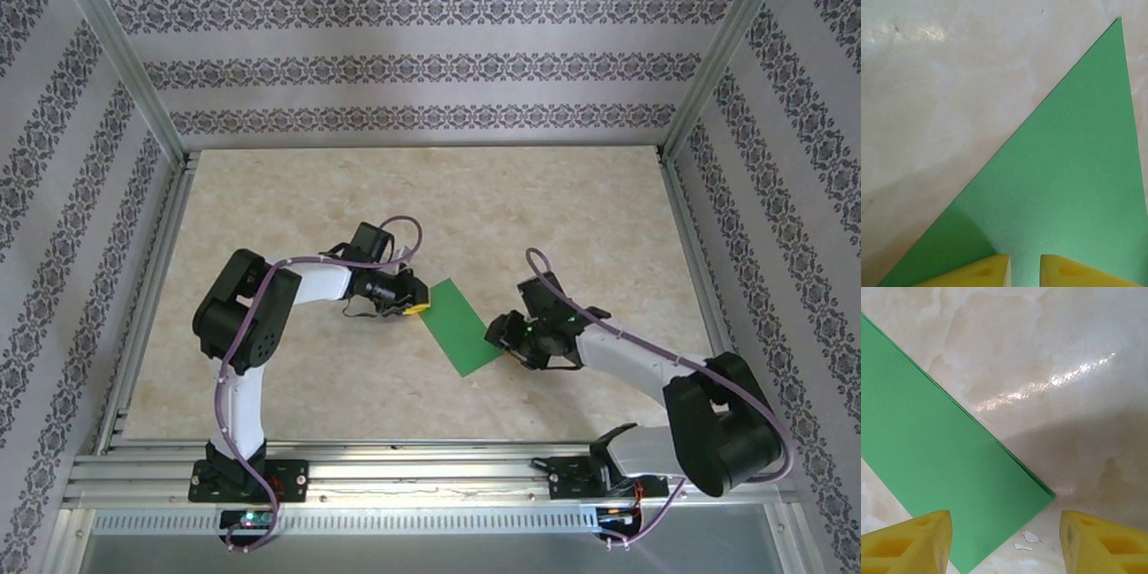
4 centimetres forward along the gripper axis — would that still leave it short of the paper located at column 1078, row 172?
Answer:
No.
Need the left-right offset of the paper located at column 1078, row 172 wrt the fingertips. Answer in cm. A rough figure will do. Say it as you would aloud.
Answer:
Right by two centimetres.
